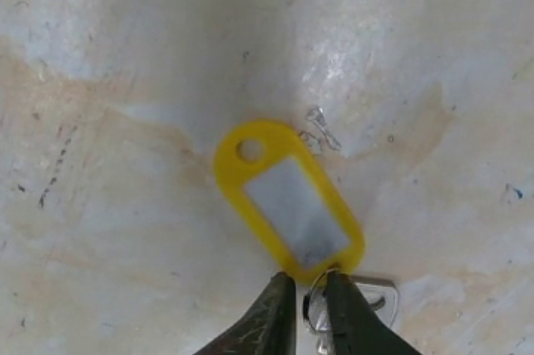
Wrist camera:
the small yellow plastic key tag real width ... 0.022 m
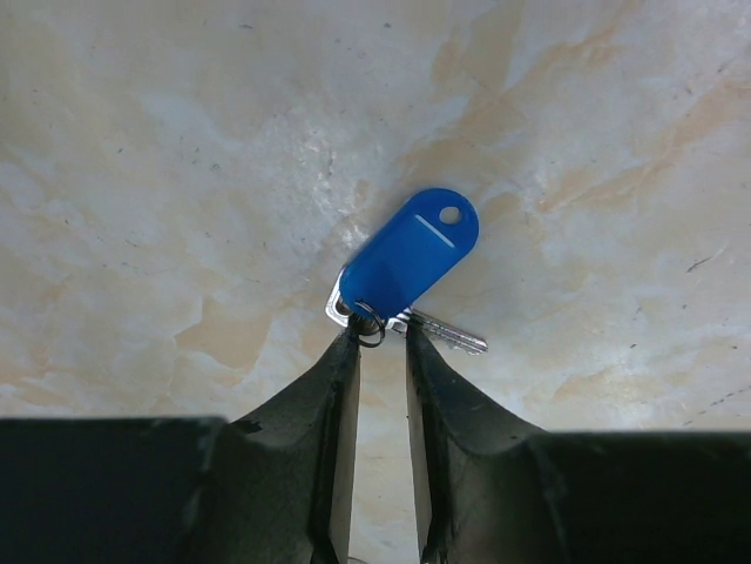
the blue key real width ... 0.021 m
